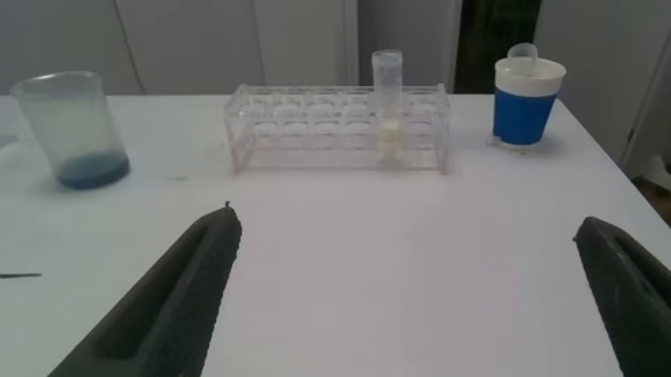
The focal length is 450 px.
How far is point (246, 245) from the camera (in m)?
0.40
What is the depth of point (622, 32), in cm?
138.8
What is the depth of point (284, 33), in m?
1.22
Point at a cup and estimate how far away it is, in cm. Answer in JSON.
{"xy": [530, 75], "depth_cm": 49.8}
